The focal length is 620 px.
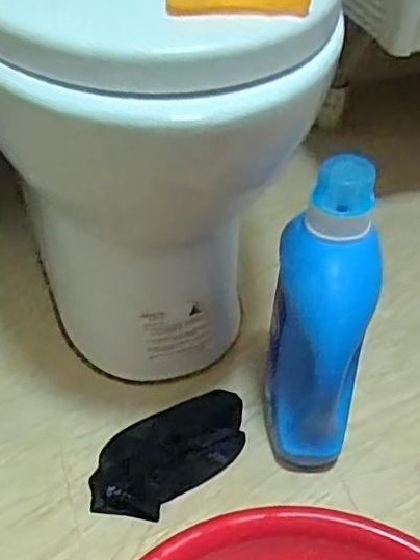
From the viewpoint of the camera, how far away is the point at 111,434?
71.5 centimetres

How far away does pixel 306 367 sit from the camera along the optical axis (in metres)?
0.649

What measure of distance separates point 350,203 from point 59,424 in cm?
40.8

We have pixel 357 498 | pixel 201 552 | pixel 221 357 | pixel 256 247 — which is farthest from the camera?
pixel 256 247

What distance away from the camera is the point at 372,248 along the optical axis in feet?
1.988

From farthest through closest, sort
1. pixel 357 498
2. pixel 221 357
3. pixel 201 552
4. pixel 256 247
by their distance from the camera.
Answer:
pixel 256 247
pixel 221 357
pixel 357 498
pixel 201 552

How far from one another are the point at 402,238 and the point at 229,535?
0.602 meters

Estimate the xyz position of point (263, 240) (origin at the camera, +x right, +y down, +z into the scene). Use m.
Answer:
(0.079, -0.051, 0.980)

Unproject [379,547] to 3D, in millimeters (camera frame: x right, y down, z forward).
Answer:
(145, 225, 500)

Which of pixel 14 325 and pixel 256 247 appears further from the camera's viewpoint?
pixel 256 247

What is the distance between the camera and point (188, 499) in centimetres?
65.3

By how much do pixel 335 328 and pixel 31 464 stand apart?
37.2 centimetres

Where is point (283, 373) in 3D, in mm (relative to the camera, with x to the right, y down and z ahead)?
(77, 101, 656)

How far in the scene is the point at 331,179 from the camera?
1.898 ft

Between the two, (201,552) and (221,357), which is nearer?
(201,552)

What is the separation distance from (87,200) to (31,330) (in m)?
0.305

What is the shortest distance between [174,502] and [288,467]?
13.6 cm

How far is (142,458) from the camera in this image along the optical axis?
684 mm

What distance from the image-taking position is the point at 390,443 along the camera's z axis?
71.9 cm

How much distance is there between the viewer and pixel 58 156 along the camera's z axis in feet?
1.791

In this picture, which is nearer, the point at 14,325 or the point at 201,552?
the point at 201,552

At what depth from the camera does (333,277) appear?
0.620m

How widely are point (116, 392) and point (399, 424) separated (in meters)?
0.346
